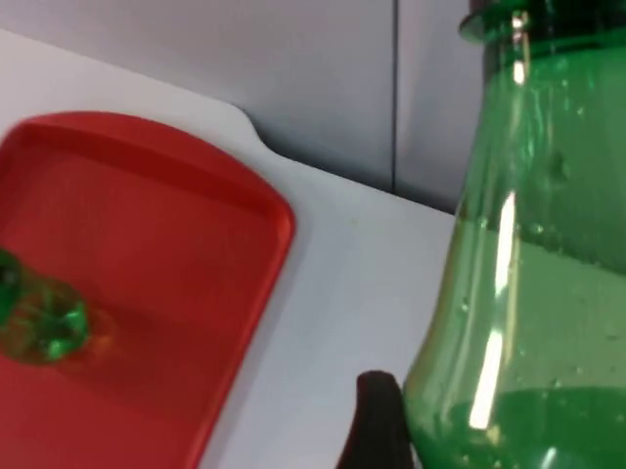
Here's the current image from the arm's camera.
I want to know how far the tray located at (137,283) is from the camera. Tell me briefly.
Close to 18 inches.
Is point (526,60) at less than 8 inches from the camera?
yes
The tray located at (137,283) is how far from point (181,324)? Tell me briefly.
Estimated: 2 inches.
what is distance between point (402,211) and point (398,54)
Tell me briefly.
Straight line: 6 inches.
